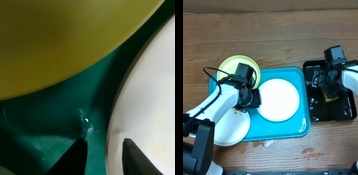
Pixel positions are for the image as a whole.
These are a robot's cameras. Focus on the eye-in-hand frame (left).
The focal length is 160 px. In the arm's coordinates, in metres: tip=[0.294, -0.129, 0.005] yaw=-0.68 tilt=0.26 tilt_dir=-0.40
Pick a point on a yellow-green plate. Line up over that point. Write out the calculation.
Yellow-green plate: at (35, 45)
Where the gripper would land: (99, 134)
Error right in the image: about -0.031 m
Error up in the image: about 0.059 m
Image right, in the arm's axes = (cos(yaw), sin(yaw)) = (cos(-0.68), sin(-0.68)) = (0.778, -0.629)
Image up, in the arm's axes = (-sin(yaw), cos(yaw)) = (0.629, 0.778)
Move = error right * image right + error up * image up = -0.031 * (0.778, -0.629) + 0.059 * (0.629, 0.778) = (0.013, 0.065) m
New position = tip + move = (0.294, -0.129) + (0.013, 0.065) = (0.307, -0.064) m
Distance to move = sqrt(0.013^2 + 0.065^2) = 0.066 m
Lined up to begin with (within 0.02 m)? 0.066 >= 0.02, so no
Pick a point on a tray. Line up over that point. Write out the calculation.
Tray: at (45, 123)
Where the gripper would land: (99, 134)
Error right in the image: about -0.032 m
Error up in the image: about 0.013 m
Image right, in the arm's axes = (cos(yaw), sin(yaw)) = (cos(-0.68), sin(-0.68)) = (0.778, -0.629)
Image up, in the arm's axes = (-sin(yaw), cos(yaw)) = (0.629, 0.778)
Move = error right * image right + error up * image up = -0.032 * (0.778, -0.629) + 0.013 * (0.629, 0.778) = (-0.017, 0.030) m
New position = tip + move = (0.294, -0.129) + (-0.017, 0.030) = (0.277, -0.099) m
Distance to move = sqrt((-0.017)^2 + 0.030^2) = 0.034 m
Lined up to begin with (within 0.02 m)? 0.034 >= 0.02, so no
